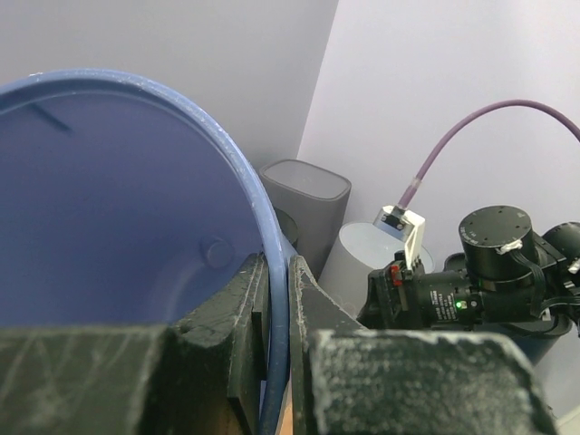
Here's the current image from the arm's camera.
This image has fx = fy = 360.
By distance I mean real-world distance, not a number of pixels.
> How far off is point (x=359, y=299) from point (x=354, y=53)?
59.8 centimetres
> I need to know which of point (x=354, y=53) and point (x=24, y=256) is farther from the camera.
point (x=354, y=53)
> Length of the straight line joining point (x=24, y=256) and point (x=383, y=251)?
58.1 centimetres
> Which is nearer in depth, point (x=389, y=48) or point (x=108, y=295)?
point (x=108, y=295)
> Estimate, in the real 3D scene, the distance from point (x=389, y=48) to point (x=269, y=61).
28.1 centimetres
